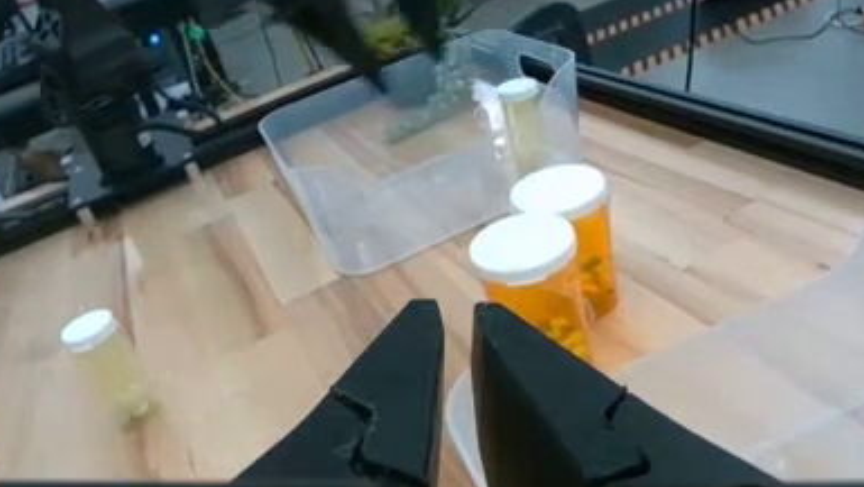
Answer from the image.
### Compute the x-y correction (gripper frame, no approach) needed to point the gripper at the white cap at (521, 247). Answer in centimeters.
Right 4.2 cm and down 6.9 cm

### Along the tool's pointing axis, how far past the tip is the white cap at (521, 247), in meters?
0.183 m

